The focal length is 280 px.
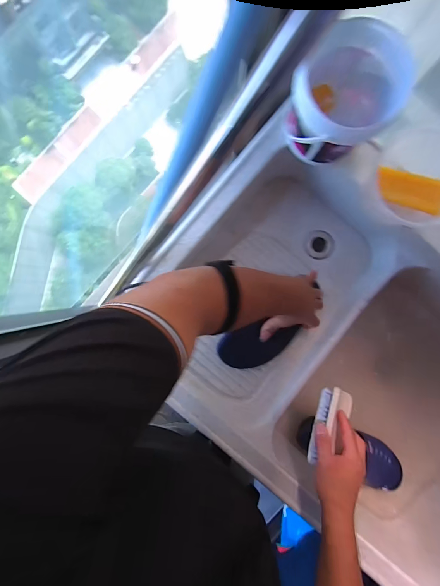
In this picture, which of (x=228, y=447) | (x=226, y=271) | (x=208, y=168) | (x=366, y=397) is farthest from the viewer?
(x=366, y=397)

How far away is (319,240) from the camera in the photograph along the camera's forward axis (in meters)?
0.639

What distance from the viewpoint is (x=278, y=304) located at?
0.387 metres

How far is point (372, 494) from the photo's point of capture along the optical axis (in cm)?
69.6

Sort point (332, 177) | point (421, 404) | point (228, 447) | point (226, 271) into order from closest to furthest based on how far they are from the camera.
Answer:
1. point (226, 271)
2. point (228, 447)
3. point (332, 177)
4. point (421, 404)

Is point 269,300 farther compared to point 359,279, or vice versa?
point 359,279

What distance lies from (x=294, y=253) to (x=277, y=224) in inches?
3.08

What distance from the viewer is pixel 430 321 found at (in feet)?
2.202

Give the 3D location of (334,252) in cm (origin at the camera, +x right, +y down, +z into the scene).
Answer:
(25.7, -9.1, 63.6)

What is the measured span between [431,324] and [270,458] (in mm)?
491

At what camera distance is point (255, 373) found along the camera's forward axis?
22.11 inches

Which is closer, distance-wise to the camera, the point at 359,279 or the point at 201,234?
the point at 201,234

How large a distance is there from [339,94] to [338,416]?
54.5 centimetres

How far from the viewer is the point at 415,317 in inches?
27.38

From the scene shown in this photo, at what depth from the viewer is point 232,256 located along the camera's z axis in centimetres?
60.2

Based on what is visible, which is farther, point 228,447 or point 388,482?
point 388,482

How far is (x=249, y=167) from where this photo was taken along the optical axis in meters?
0.504

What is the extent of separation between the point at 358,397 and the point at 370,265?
0.406 meters

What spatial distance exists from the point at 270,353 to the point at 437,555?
1.784 feet

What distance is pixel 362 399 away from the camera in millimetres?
790

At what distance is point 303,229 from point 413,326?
0.370 meters

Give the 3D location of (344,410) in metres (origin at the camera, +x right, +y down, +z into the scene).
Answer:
(0.223, 0.212, 0.511)

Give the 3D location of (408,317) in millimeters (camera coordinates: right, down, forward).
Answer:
(468, 60, 708)
